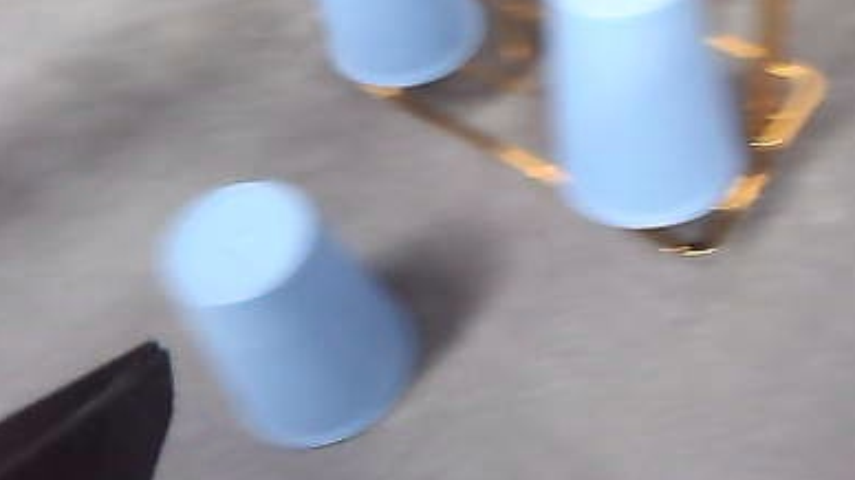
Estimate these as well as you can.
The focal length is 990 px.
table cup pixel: (289,313)
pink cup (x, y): not found
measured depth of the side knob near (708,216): side knob not visible
